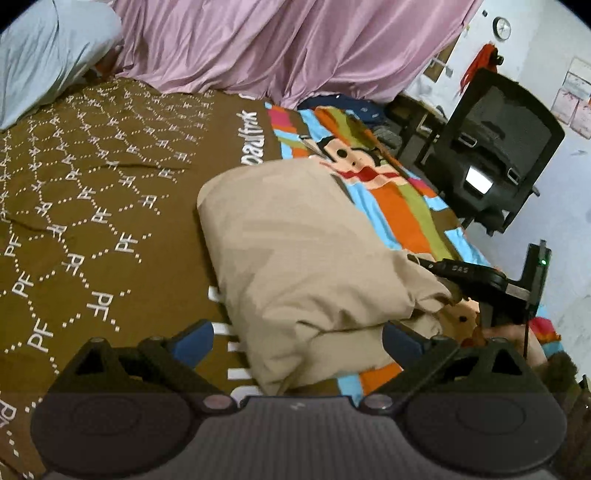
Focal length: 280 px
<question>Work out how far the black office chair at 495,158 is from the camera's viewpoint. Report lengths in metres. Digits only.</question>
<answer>0.819</answer>
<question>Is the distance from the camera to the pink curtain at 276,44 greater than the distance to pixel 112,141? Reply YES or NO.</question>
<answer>YES</answer>
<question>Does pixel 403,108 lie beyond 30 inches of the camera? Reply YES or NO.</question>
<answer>YES</answer>
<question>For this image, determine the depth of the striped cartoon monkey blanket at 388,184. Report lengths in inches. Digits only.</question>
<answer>27.1</answer>
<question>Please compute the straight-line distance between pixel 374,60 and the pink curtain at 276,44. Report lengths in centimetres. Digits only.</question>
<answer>56.8</answer>
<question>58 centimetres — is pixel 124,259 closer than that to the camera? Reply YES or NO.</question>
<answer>YES</answer>
